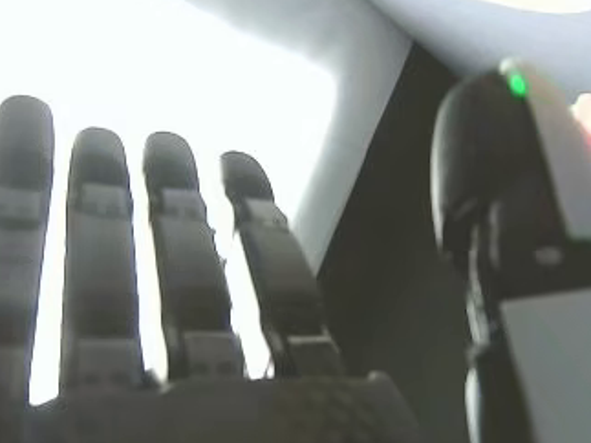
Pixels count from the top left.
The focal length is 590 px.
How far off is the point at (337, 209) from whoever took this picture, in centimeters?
About 67 cm.
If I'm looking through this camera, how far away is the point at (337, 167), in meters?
Estimated at 0.64 m.
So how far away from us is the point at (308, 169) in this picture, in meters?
0.61 m, roughly.
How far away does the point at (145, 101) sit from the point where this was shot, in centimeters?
The depth is 47 cm.
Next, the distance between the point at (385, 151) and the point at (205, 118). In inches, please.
10 in
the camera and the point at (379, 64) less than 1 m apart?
Yes
